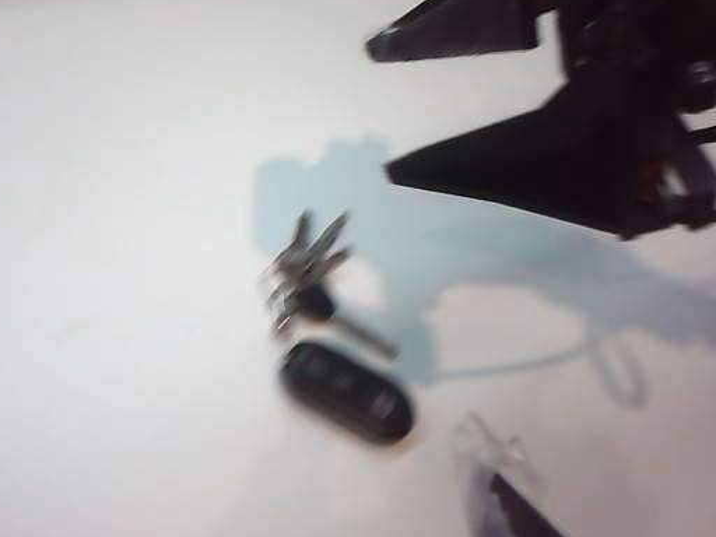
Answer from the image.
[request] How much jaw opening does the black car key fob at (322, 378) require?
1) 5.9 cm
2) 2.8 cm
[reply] 2)
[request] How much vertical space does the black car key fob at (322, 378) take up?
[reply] 1.9 cm
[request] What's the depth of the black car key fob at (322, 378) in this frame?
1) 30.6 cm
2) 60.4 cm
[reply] 1)
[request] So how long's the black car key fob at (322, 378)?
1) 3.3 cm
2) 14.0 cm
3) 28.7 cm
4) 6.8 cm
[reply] 4)
